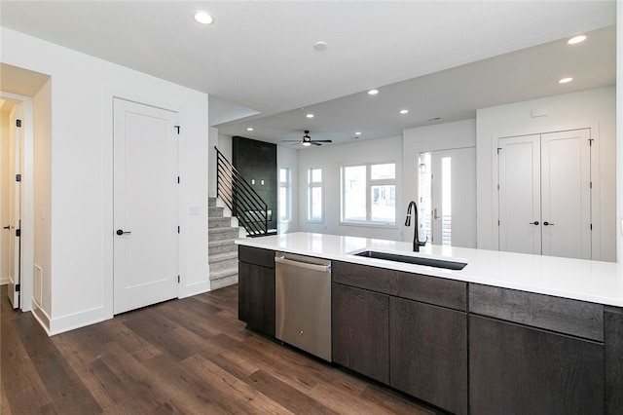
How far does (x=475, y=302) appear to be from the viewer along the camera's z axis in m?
1.56

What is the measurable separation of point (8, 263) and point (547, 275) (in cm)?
643

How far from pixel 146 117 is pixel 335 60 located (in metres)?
2.36

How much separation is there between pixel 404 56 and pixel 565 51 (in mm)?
1792

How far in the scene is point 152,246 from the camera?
3549 mm

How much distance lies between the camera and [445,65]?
10.2 ft

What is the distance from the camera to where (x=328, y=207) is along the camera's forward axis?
883 centimetres

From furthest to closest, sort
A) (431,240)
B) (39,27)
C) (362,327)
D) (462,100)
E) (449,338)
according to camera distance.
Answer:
1. (431,240)
2. (462,100)
3. (39,27)
4. (362,327)
5. (449,338)

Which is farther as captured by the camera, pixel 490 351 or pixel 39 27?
pixel 39 27

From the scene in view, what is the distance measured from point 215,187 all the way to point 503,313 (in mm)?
6489

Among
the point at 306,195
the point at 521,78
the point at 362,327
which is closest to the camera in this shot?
the point at 362,327

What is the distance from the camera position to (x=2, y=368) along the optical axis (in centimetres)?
223

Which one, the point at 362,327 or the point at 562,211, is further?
the point at 562,211

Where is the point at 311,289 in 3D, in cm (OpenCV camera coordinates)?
(0, 67, 232)

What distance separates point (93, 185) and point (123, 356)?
1.79m

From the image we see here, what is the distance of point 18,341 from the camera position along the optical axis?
2654mm

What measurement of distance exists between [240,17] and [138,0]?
2.46ft

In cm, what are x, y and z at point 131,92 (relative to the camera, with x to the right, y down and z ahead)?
(-212, -136, 336)

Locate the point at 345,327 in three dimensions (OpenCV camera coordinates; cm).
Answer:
(25, 90, 212)

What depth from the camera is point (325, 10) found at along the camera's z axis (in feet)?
7.38

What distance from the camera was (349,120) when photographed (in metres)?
5.89

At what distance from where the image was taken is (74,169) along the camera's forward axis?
2.93m

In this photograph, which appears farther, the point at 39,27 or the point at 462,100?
the point at 462,100
